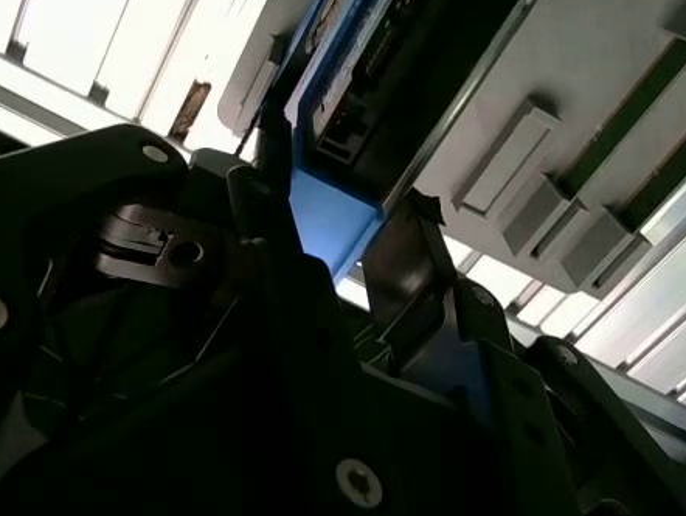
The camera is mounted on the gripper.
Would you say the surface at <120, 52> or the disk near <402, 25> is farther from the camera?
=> The surface at <120, 52>.
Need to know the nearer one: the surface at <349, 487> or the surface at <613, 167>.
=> The surface at <349, 487>.
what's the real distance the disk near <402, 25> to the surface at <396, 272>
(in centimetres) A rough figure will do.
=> 5 cm.
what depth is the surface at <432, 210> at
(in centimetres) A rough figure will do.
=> 15 cm.
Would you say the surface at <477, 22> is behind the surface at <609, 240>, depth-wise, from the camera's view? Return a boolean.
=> False
